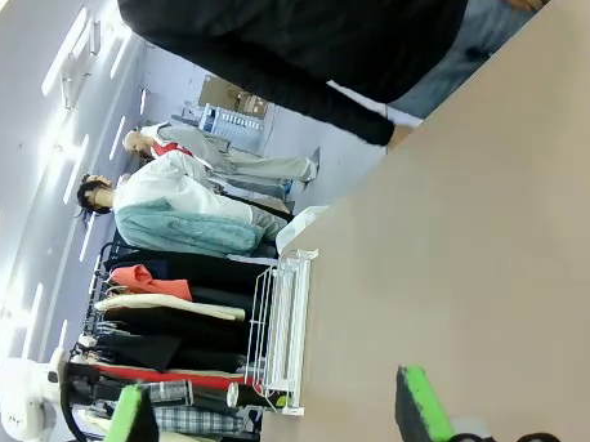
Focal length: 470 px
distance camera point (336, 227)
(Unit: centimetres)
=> 105 centimetres, roughly.
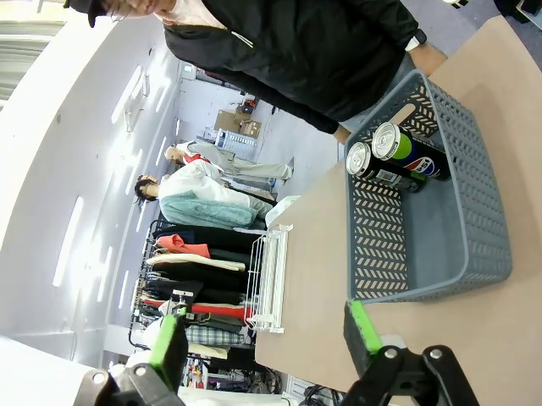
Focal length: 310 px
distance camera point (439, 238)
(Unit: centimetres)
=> 44 centimetres, roughly.
